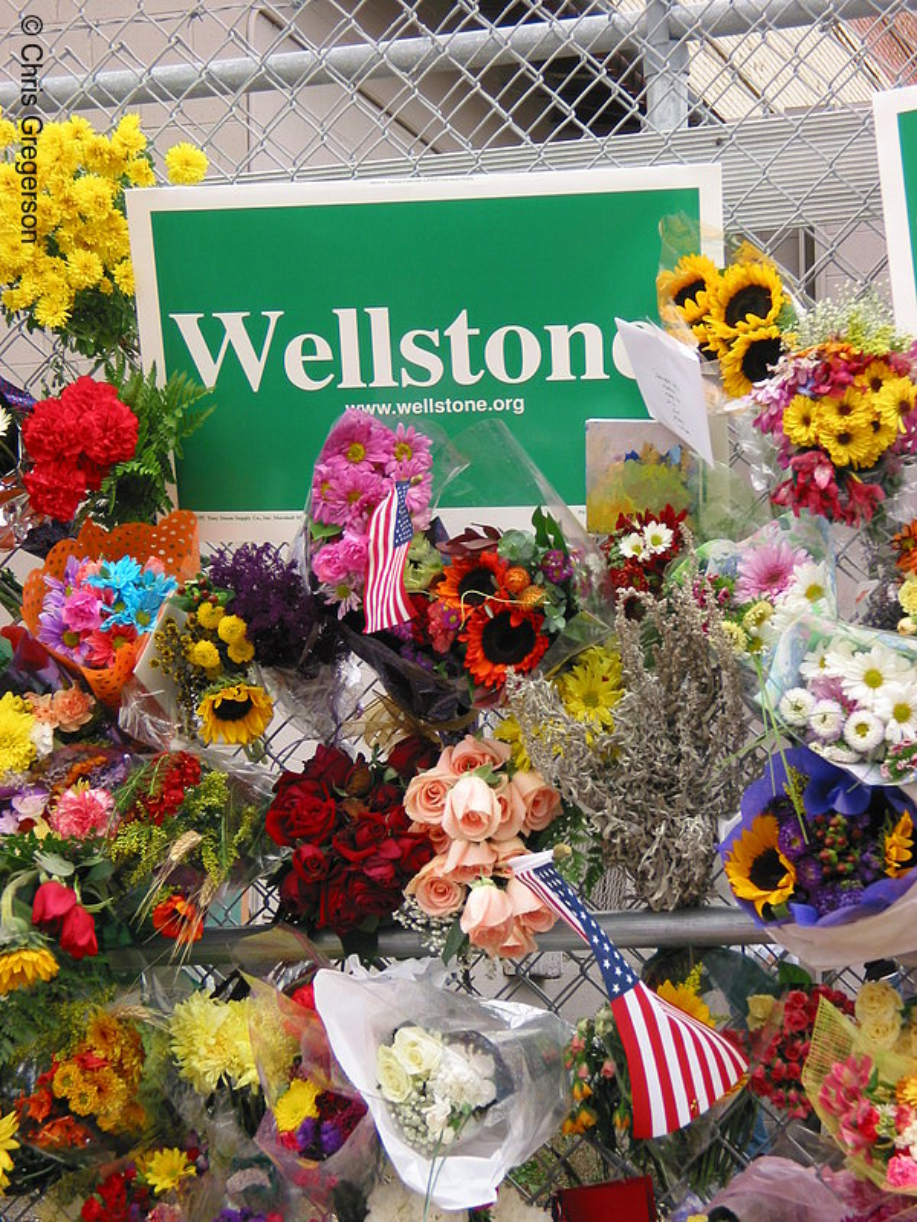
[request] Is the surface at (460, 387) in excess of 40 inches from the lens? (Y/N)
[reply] Y
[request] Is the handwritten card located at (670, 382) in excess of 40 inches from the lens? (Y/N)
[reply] Y
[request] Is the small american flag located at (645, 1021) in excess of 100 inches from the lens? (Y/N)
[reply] N
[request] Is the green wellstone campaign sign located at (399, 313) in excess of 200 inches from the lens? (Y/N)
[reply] N
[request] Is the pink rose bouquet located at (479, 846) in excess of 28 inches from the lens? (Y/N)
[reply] Y
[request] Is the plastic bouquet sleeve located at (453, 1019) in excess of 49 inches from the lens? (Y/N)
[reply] Y
